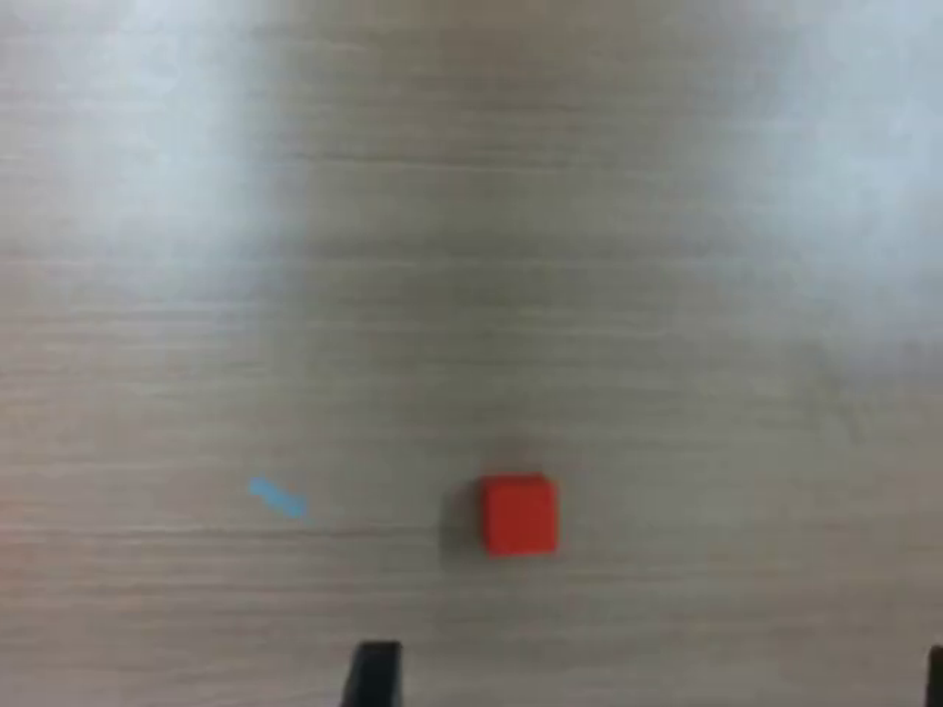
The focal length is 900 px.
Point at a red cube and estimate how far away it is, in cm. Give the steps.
Pixel: (519, 504)
Endpoints: (518, 476), (521, 554)
Apparent size = sqrt((521 - 518)^2 + (554 - 476)^2) = 78 px
Physical size ≈ 2.9 cm
Distance from the camera = focal length * physical size / apparent size = 900 * 2.9 / 78 = 33.5 cm
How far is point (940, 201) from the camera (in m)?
0.369
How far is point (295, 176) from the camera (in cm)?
34.4
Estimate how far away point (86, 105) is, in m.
0.336
